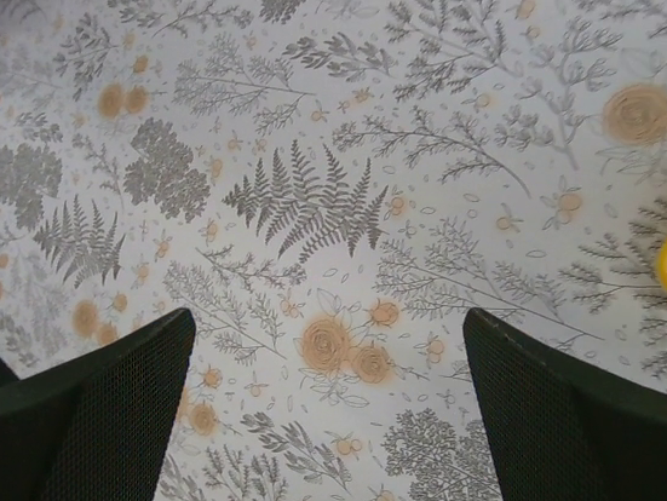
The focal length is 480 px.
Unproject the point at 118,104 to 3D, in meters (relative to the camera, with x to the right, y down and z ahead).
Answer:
(-0.234, -0.158, 0.514)

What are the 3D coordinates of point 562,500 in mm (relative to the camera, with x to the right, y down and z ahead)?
(42, 46, 85)

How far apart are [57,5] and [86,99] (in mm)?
150

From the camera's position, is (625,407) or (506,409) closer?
(625,407)

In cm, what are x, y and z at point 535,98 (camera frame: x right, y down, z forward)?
(13.7, -10.3, 32.2)

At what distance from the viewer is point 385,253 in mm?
359

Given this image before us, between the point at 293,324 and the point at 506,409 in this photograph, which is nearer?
the point at 506,409

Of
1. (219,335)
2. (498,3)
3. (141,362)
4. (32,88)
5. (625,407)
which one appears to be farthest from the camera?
(32,88)

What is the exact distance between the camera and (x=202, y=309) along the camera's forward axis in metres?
0.433

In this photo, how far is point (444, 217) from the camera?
0.342 metres

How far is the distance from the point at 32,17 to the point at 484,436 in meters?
0.709

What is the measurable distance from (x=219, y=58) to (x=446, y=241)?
0.927 feet

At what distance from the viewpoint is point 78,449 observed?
0.268 feet

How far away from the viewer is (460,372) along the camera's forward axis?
326mm

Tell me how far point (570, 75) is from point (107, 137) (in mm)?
451

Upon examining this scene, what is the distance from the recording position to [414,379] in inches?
13.39

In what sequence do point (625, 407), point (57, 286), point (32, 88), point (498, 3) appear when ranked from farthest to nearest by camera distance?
1. point (32, 88)
2. point (57, 286)
3. point (498, 3)
4. point (625, 407)

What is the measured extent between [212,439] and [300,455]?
0.294 feet

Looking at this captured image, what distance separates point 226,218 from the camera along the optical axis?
1.413 feet

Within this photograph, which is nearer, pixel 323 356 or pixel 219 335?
pixel 323 356

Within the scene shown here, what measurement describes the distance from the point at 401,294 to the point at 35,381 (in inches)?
11.17

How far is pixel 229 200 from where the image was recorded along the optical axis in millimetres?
431

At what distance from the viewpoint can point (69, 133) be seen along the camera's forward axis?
1.794ft
